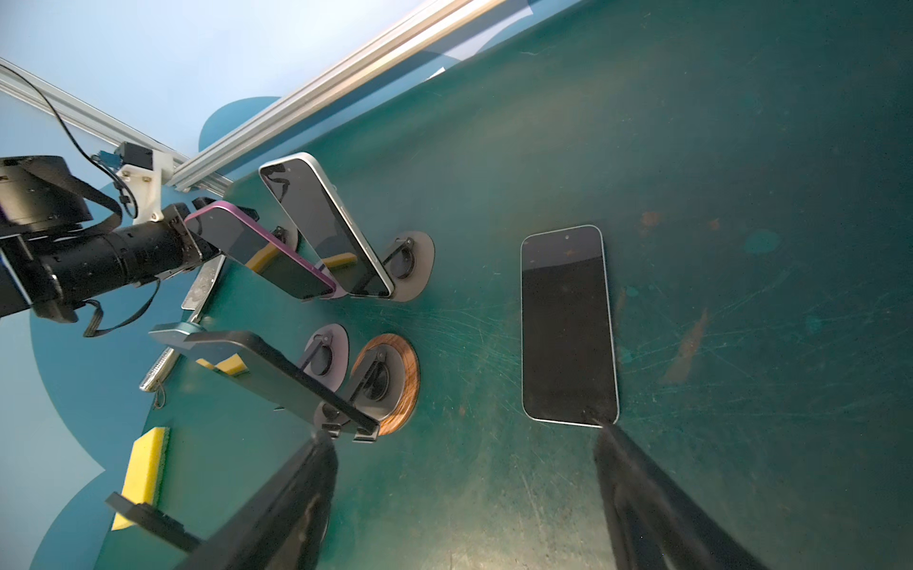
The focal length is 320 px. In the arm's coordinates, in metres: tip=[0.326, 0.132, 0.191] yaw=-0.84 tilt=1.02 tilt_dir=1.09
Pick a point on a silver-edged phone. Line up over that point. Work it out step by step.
Silver-edged phone: pixel (321, 232)
Spot straight below the gripper: (579, 432)
Gap right in the image ≈ -0.181 m
Gap up in the image ≈ 0.157 m
Image right, in the arm's axes = (cos(yaw), sin(yaw)) = (cos(-0.84), sin(-0.84)) = (0.667, -0.745)
Image up, in the arm's axes = (-sin(yaw), cos(yaw)) = (0.745, 0.667)
Move = gap right · image right + gap up · image up = -0.181 · (0.667, -0.745) + 0.157 · (0.745, 0.667) = (-0.004, 0.240) m
Target = tip + move = (0.326, 0.132) + (-0.004, 0.240) = (0.322, 0.372) m
Length of the move = √((-0.004)² + 0.240²) = 0.240 m
Lined up before moving (within 0.02 m)? 0.240 ≥ 0.02, so no
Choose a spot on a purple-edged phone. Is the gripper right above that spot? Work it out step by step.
Purple-edged phone: pixel (257, 252)
Spot straight below the gripper: (579, 432)
Gap right in the image ≈ -0.275 m
Gap up in the image ≈ 0.159 m
Image right, in the arm's axes = (cos(yaw), sin(yaw)) = (cos(-0.84), sin(-0.84)) = (0.667, -0.745)
Image up, in the arm's axes = (-sin(yaw), cos(yaw)) = (0.745, 0.667)
Move = gap right · image right + gap up · image up = -0.275 · (0.667, -0.745) + 0.159 · (0.745, 0.667) = (-0.065, 0.311) m
Target = tip + move = (0.326, 0.132) + (-0.065, 0.311) = (0.261, 0.443) m
Length of the move = √((-0.065)² + 0.311²) = 0.318 m
Lined up (within 0.02 m)? 0.318 ≥ 0.02, so no
